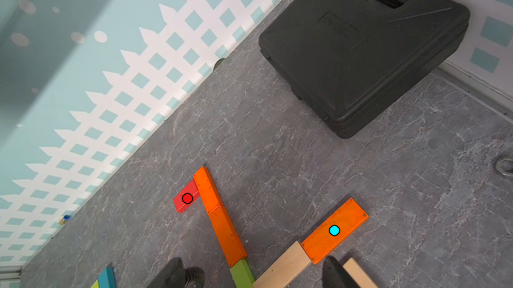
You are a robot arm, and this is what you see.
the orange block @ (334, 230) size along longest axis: 9 cm
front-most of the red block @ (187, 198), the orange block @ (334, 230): the orange block
